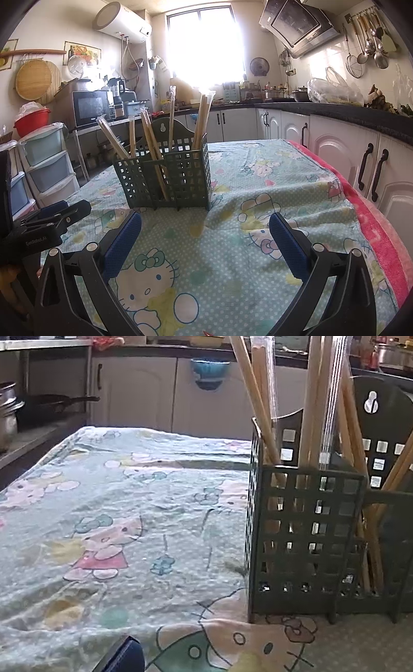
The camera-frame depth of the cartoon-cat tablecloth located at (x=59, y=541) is 328 millimeters.
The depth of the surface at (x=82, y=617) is 239 millimeters.
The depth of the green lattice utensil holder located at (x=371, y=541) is 224 millimeters.
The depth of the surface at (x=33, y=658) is 195 millimeters.
